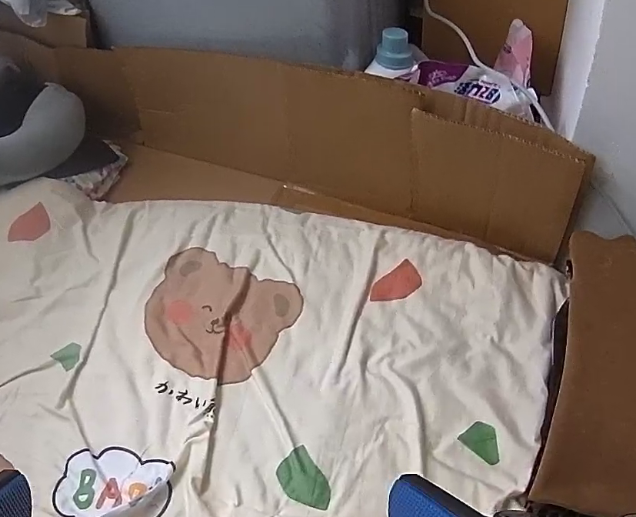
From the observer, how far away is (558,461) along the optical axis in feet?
1.781

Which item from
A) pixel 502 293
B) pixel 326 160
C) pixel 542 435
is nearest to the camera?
pixel 542 435

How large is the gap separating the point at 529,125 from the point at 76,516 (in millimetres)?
732

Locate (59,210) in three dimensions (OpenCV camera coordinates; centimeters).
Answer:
(-39.5, -8.3, 81.3)

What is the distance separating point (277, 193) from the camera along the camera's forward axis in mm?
906

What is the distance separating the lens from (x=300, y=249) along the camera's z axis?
80.1 centimetres

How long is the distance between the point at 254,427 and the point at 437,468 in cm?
22.2

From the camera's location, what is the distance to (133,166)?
0.968 meters

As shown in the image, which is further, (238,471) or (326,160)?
(326,160)

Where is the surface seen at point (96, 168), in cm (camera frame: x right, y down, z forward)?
(-37.1, -16.1, 91.1)

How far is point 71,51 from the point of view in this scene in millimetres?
870

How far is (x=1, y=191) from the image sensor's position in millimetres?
801

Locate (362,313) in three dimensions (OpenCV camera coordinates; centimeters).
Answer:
(5.9, 7.1, 74.5)

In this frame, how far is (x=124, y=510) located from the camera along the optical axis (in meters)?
0.550

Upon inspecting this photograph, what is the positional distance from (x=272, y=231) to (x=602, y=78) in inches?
19.85

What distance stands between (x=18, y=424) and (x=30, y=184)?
38.9 cm

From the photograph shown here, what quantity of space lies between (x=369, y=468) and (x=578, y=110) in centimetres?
50.6

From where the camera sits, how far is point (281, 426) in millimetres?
644

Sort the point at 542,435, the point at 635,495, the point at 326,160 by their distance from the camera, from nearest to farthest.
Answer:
the point at 635,495
the point at 542,435
the point at 326,160

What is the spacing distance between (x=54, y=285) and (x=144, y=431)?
0.896 feet

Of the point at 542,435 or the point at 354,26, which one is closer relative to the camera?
the point at 542,435

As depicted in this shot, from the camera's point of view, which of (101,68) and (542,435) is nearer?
(542,435)

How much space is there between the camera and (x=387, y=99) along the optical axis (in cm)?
72.0
